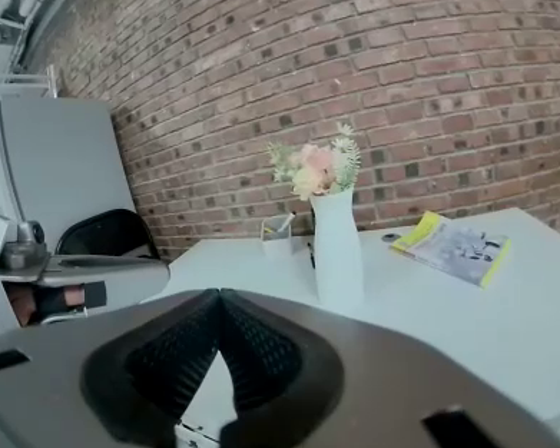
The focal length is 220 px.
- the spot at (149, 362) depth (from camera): 6 centimeters
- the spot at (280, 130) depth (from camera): 68 centimeters
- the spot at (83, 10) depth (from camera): 54 centimeters
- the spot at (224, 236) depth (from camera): 89 centimeters
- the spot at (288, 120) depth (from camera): 66 centimeters
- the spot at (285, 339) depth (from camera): 7 centimeters
